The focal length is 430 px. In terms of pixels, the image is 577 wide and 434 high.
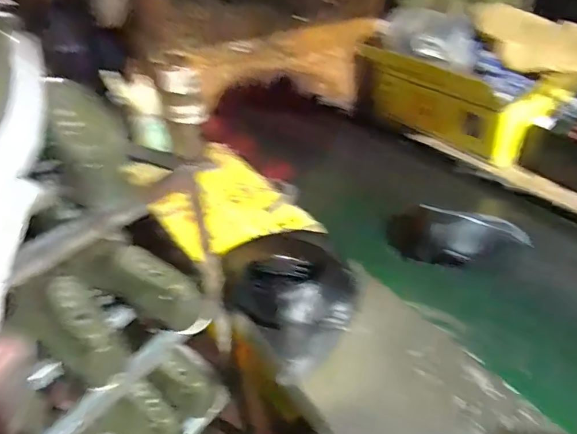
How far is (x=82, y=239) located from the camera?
0.44 meters

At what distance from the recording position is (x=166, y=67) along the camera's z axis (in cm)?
94.8

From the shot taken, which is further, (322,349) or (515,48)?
(515,48)

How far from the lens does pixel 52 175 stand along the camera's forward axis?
1.721 feet

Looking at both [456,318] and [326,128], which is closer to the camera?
[456,318]

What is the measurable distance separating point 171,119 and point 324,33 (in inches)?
18.86

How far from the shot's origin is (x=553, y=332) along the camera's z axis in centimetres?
98.2

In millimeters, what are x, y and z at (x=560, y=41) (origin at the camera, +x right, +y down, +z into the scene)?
(643, -412, 1011)

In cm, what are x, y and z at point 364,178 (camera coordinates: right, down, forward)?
(24.1, -11.6, 135.2)

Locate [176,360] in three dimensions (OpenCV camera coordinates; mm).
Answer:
(-183, 238, 720)

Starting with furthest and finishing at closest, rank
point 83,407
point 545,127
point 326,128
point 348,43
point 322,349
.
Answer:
point 326,128 > point 348,43 > point 545,127 > point 322,349 > point 83,407

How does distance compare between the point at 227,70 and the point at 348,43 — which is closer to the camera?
the point at 227,70

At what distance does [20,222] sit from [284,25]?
35.96 inches

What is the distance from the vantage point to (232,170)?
1.07 metres

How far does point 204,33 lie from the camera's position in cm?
104.9

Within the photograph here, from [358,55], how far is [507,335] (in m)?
0.87

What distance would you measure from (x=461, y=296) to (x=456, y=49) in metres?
0.55

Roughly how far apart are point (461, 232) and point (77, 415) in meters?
0.62

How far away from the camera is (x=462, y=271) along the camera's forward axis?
27.93 inches

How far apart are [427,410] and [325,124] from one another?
1022 mm

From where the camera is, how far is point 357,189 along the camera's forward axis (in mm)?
1373

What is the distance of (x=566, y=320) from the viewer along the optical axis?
0.97 metres

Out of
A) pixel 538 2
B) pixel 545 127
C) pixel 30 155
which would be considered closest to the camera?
pixel 30 155
